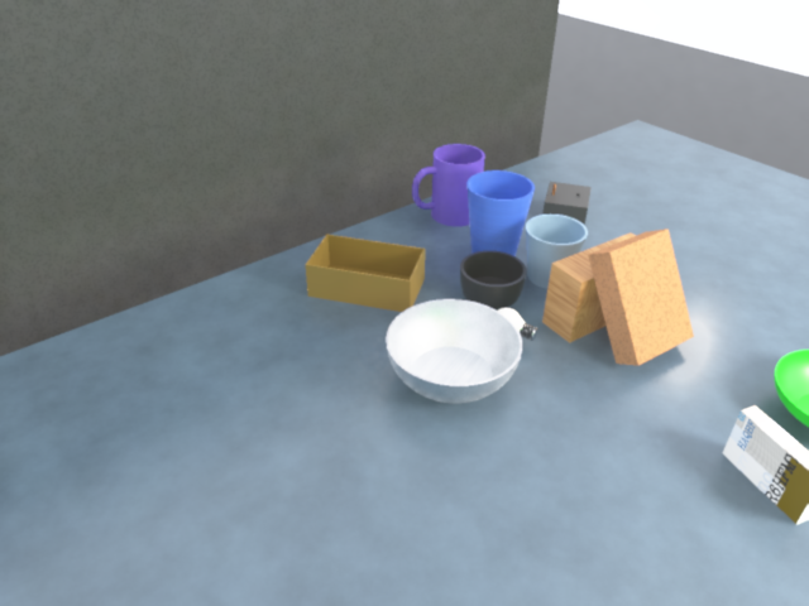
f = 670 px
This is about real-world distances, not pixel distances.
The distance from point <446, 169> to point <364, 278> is 243mm.
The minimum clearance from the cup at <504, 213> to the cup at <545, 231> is 11mm.
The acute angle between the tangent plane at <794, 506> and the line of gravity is 0°.
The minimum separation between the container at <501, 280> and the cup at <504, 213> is 21mm.
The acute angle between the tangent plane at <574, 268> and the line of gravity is 89°.
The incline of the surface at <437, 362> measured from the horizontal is 0°.
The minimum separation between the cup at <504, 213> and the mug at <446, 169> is 40mm.
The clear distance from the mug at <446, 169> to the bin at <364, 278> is 143mm.
